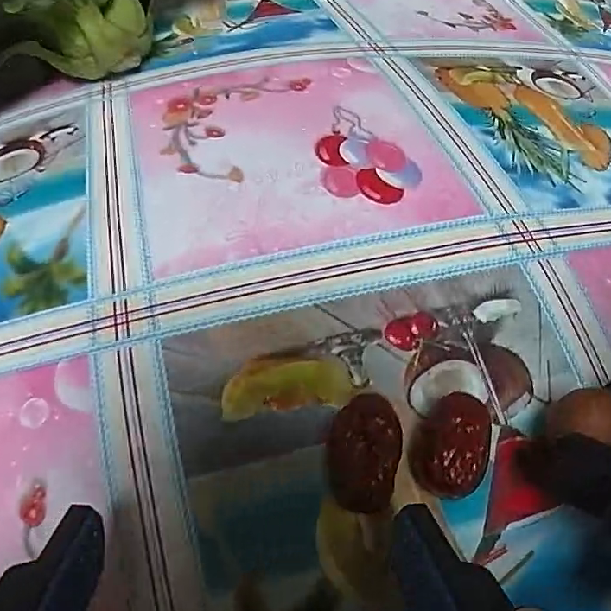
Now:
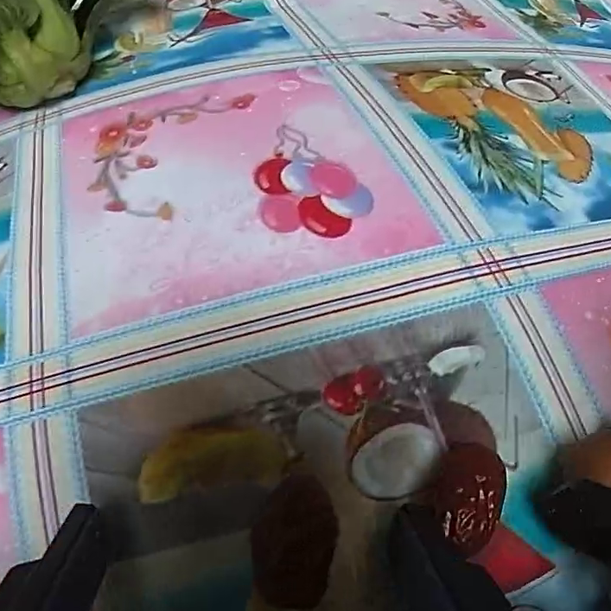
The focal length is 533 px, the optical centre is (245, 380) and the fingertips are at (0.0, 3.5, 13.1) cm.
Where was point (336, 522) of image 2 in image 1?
[399, 439]
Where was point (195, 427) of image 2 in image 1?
[271, 356]
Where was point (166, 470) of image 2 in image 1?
[244, 392]
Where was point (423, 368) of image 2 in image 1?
[469, 315]
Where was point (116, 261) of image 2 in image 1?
[191, 215]
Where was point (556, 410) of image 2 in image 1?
[582, 358]
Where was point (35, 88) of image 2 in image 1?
[103, 61]
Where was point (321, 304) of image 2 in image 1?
[379, 258]
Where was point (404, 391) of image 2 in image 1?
[453, 333]
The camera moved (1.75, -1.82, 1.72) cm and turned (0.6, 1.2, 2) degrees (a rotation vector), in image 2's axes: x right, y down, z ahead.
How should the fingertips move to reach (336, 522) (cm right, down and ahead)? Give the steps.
Same point in image 1: (399, 439)
Lens distortion: small
With the camera's turn undone = (399, 439) rotated by (-0.6, -1.2, -2) degrees = (389, 439)
Shift in y = 439 - 522 = -83 px
Pixels from centre = 439 - 380 = 59 px
Depth = (focal length * move down - pixels from centre * move ahead) / shift = (533 * (-1.82) - 59 * 1.72) / (-83) = (-970.06 - 101.48) / (-83) = -1071.54 / (-83) = 12.9 cm
Right of the camera = (x - centre x) * depth / focal length = (336 - 245) * 12.9 / 533 = 2.2 cm
Down from the camera = (y - centre y) * depth / focal length = (522 - 380) * 12.9 / 533 = 3.4 cm
From the fingertips = (right, down, depth) - fingertips = (2.2, 3.4, 12.9) - (0.0, 3.5, 13.1) = (2.2, -0.1, -0.2) cm
If I closed now, would that point be between the fingertips? maybe
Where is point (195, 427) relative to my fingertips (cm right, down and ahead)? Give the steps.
Same point in image 1: (271, 356)
Lens distortion: small
With the camera's turn undone = (271, 356) rotated by (-0.6, -1.2, -2) degrees = (259, 361)
Shift in y = 361 - 427 = -66 px
Pixels from centre = 361 - 380 = -19 px
Depth = (focal length * move down - pixels from centre * move ahead) / shift = (533 * (-1.82) - (-19) * 1.72) / (-66) = (-970.06 - (-32.68)) / (-66) = -937.38 / (-66) = 14.2 cm
Right of the camera = (x - centre x) * depth / focal length = (195 - 245) * 14.2 / 533 = -1.3 cm
Down from the camera = (y - centre y) * depth / focal length = (427 - 380) * 14.2 / 533 = 1.3 cm
From the fingertips = (right, down, depth) - fingertips = (-1.3, 1.3, 14.2) - (0.0, 3.5, 13.1) = (-1.3, -2.2, 1.1) cm
If I closed now, would that point be between the fingertips? no
